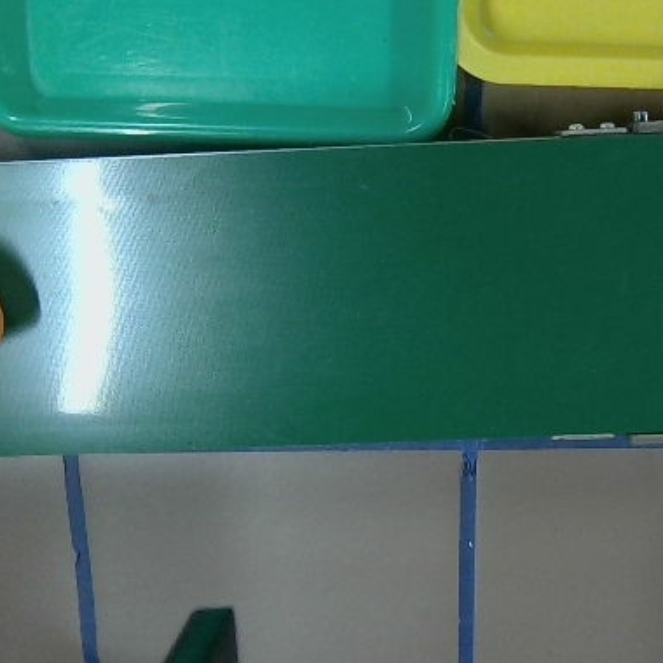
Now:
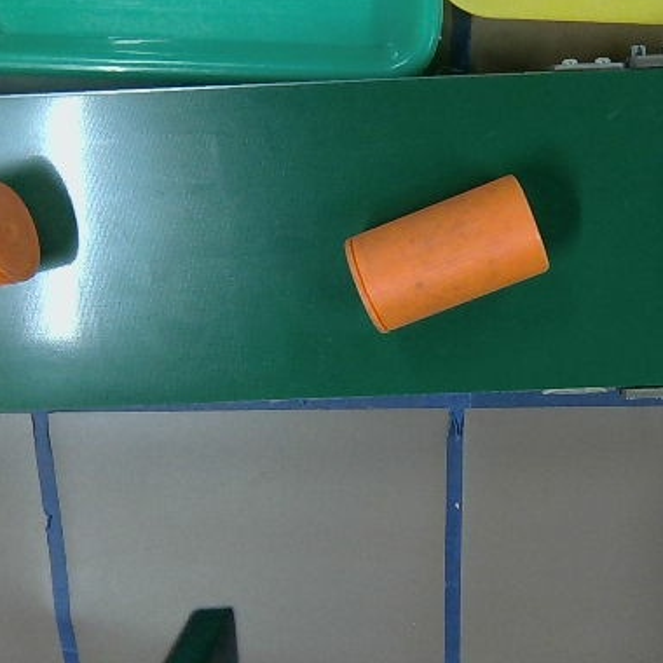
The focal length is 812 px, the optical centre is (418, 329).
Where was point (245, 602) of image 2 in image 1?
[264, 637]
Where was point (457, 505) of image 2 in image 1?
[471, 544]
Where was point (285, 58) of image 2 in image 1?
[307, 122]
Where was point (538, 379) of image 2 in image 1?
[548, 425]
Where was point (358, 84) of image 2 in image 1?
[377, 150]
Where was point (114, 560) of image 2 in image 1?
[139, 596]
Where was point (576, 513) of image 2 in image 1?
[586, 552]
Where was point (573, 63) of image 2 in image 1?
[579, 128]
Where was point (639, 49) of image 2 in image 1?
[641, 115]
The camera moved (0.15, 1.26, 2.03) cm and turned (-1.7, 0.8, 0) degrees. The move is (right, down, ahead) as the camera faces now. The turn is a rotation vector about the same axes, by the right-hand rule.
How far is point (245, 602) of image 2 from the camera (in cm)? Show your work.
Match in image 1: (264, 637)
Lens distortion: small
With the camera's turn undone = (264, 637) rotated by (1.7, -0.8, 0) degrees = (254, 611)
Parallax in x = 254 − 245 = 9 px, too small to triangulate
Estimated depth ≈ 50.8 cm
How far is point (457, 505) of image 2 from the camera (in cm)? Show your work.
Match in image 1: (471, 544)
Lens distortion: small
With the camera's turn undone = (471, 544) rotated by (1.7, -0.8, 0) degrees = (459, 518)
Parallax in y = 518 − 505 = 13 px
Pixels from centre = 518 − 329 = 189 px
Depth = (focal length × move down − pixels from centre × move ahead) / parallax = (812 × 1.26 − 189 × 2.03) / 13 = (1023.12 − 383.67) / 13 = 639.45 / 13 = 49.2 cm
